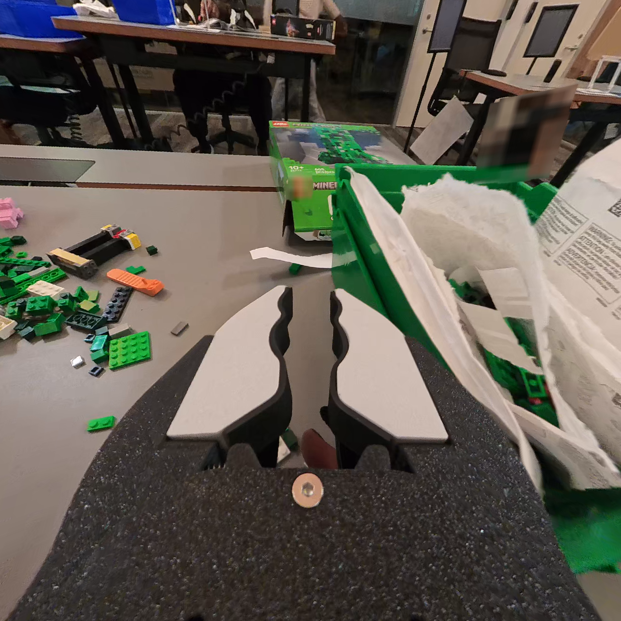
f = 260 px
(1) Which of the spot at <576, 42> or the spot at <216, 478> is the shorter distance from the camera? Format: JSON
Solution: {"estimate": "spot at <216, 478>"}
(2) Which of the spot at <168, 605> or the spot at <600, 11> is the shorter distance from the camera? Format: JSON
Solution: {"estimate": "spot at <168, 605>"}
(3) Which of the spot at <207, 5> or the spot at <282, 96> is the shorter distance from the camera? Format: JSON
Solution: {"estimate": "spot at <207, 5>"}
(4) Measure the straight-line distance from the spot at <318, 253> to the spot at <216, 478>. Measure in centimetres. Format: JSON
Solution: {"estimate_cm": 34}
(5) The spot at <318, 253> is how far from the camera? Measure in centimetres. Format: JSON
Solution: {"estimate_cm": 37}
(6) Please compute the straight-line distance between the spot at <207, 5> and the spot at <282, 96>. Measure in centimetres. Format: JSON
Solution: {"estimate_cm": 127}
